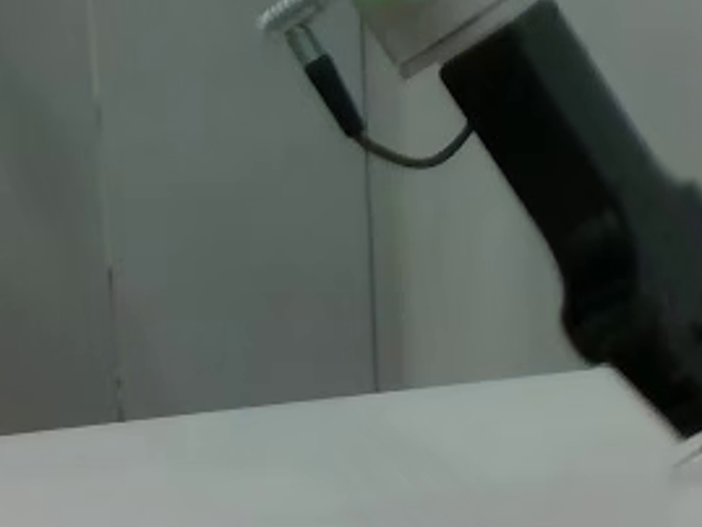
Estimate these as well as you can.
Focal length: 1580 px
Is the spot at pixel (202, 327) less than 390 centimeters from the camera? Yes.
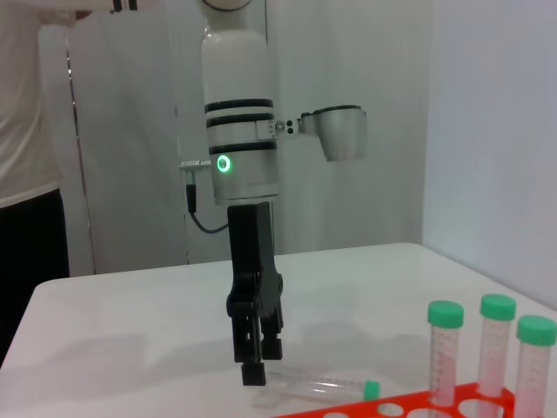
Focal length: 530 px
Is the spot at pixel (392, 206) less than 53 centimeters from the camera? No.
